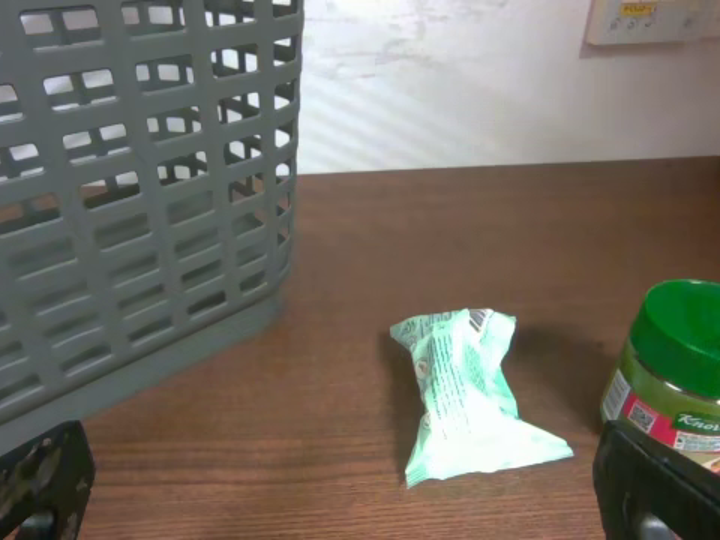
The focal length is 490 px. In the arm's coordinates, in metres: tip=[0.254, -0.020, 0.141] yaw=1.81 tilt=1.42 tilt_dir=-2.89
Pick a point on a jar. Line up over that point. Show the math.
Jar: at (713, 354)
Going straight down, the gripper lands: below the picture
Offset right in the picture ≈ 0.160 m
Offset up in the picture ≈ 0.100 m
Picture right, in the arm's axes = (cos(yaw), sin(yaw)) = (cos(1.81), sin(1.81)) = (-0.237, 0.972)
Picture up, in the arm's axes = (-sin(yaw), cos(yaw)) = (-0.972, -0.237)
Move = offset right × picture right + offset up × picture up = 0.160 × (-0.237, 0.972) + 0.100 × (-0.972, -0.237) = (-0.135, 0.132) m
Target = tip + move = (0.254, -0.020) + (-0.135, 0.132) = (0.119, 0.112) m
Length of the move = √((-0.135)² + 0.132²) = 0.189 m
Lined up before moving (within 0.02 m)? 0.189 ≥ 0.02, so no
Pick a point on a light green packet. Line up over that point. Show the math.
Light green packet: at (476, 440)
Going straight down, the gripper lands: below the picture
Offset right in the picture ≈ 0.061 m
Offset up in the picture ≈ 0.098 m
Picture right, in the arm's axes = (cos(yaw), sin(yaw)) = (cos(1.81), sin(1.81)) = (-0.237, 0.972)
Picture up, in the arm's axes = (-sin(yaw), cos(yaw)) = (-0.972, -0.237)
Move = offset right × picture right + offset up × picture up = 0.061 × (-0.237, 0.972) + 0.098 × (-0.972, -0.237) = (-0.110, 0.036) m
Target = tip + move = (0.254, -0.020) + (-0.110, 0.036) = (0.144, 0.016) m
Length of the move = √((-0.110)² + 0.036²) = 0.116 m
Lined up before moving (within 0.02 m)? 0.116 ≥ 0.02, so no
